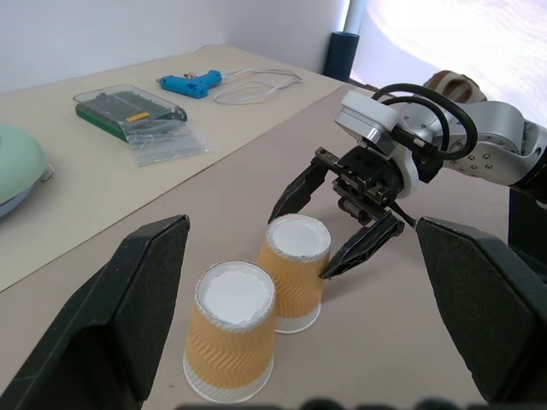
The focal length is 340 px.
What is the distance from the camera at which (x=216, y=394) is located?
0.781ft

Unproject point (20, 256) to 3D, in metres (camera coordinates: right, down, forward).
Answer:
(-0.238, 0.050, 0.312)

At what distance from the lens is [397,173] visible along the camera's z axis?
286mm

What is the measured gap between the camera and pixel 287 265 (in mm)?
246

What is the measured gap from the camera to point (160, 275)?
0.079 metres

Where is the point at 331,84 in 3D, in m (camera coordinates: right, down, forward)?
(0.146, -0.302, 0.856)

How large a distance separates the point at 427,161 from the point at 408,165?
0.015 metres

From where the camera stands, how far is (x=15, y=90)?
1.936 feet

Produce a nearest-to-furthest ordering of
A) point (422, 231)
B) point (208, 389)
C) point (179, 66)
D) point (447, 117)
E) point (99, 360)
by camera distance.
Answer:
1. point (99, 360)
2. point (422, 231)
3. point (208, 389)
4. point (447, 117)
5. point (179, 66)

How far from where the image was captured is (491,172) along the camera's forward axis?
0.318 meters

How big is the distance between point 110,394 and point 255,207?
35.2 cm

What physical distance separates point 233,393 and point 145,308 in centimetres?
20.3

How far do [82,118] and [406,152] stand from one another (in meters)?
0.498

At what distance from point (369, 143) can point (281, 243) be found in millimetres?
110

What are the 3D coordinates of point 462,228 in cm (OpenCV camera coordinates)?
(4.7, 0.6, 8.2)

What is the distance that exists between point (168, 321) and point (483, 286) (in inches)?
2.94

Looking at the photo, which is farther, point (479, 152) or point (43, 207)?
point (43, 207)

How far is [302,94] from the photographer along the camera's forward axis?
2.507ft

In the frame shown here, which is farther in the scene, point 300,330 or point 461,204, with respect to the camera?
point 461,204

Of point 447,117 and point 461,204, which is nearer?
point 447,117

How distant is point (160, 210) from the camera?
0.388 metres

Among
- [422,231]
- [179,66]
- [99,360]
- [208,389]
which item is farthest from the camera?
[179,66]

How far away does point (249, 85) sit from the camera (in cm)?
76.2
